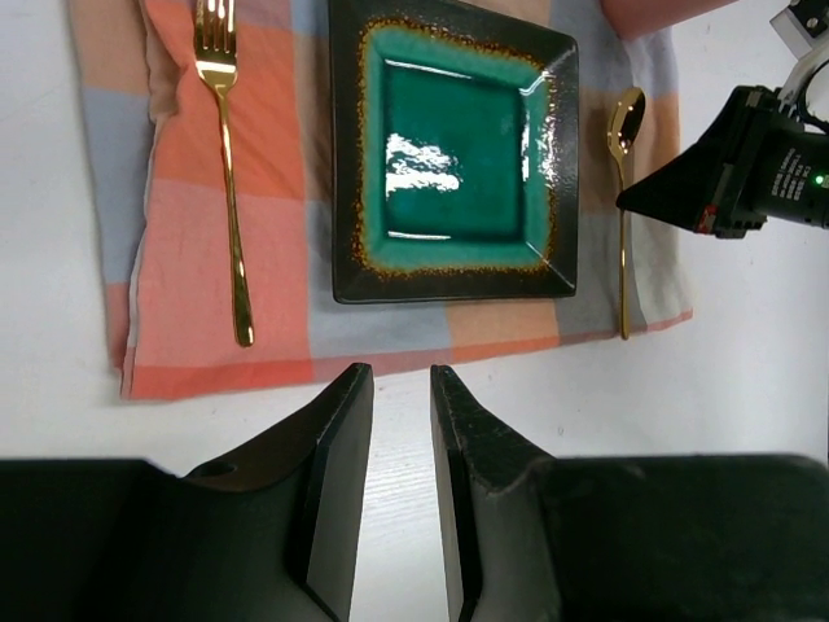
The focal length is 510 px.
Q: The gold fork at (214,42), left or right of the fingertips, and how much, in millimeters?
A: left by 109
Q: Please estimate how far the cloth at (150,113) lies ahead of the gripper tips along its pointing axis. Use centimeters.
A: 18.4
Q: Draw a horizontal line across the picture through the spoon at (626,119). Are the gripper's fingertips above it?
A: nope
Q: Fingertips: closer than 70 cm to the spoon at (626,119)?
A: yep
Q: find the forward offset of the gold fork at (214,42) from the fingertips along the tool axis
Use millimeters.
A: 219
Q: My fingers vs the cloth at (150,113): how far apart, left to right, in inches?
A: left by 5.6
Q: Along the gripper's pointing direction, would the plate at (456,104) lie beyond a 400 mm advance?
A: nope
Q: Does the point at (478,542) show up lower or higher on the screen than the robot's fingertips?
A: lower
